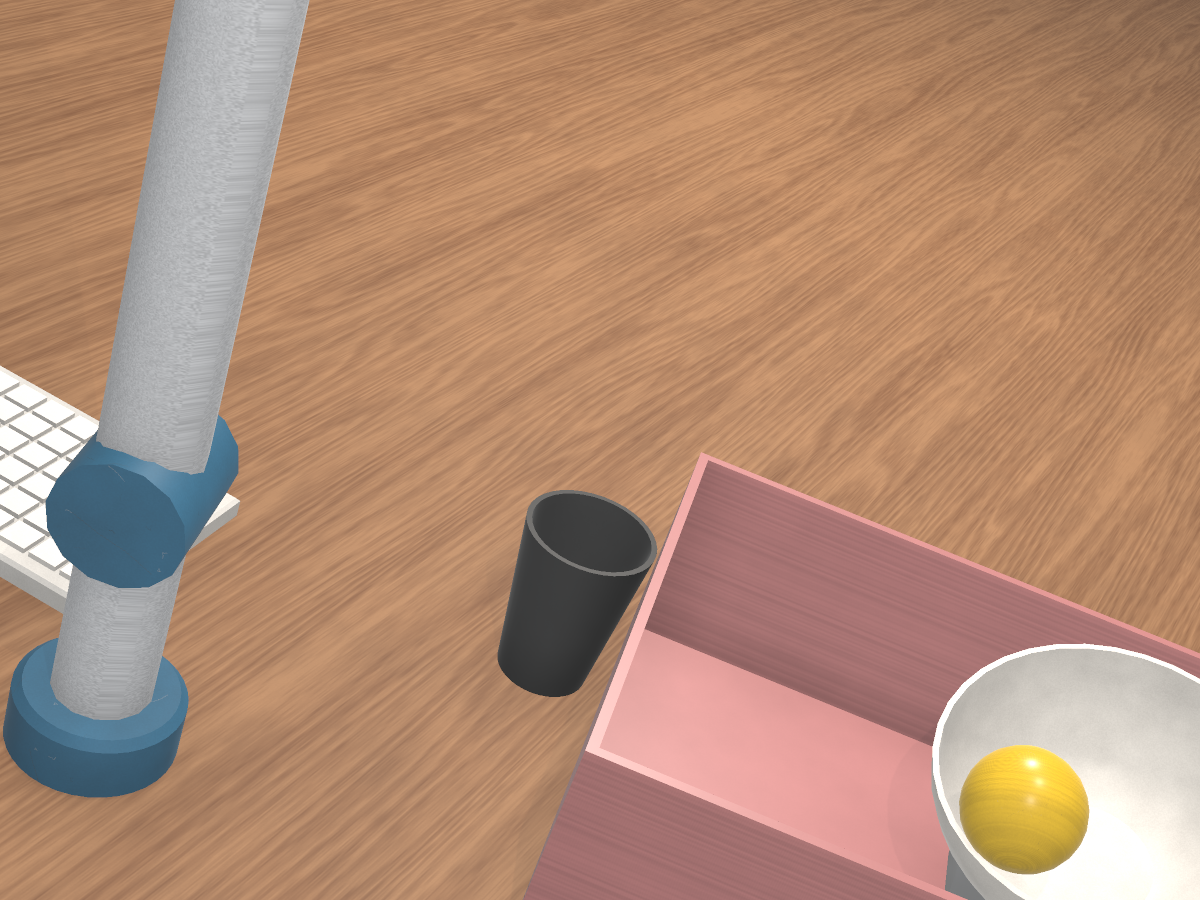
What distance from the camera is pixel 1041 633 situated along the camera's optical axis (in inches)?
38.01

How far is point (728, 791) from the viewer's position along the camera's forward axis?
93.2cm

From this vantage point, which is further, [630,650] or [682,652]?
[682,652]

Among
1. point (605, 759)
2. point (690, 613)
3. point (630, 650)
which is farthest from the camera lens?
point (690, 613)

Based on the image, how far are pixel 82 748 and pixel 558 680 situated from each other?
25.9 cm

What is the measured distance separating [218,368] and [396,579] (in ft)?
1.00

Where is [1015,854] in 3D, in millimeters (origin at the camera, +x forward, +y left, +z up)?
(795, -181, -176)

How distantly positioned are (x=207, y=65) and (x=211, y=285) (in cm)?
8.7

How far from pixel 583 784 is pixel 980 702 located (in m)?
0.24

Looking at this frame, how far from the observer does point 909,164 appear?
1.77m

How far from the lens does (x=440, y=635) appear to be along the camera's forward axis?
96.9cm

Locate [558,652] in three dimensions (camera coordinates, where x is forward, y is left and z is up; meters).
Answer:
(0.933, 0.021, -0.103)

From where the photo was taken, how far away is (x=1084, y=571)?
1.23 metres

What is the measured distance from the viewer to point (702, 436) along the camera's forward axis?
1223mm

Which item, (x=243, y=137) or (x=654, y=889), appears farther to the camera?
(x=654, y=889)

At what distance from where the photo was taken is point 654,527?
1116mm

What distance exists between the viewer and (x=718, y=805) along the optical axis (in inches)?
29.24
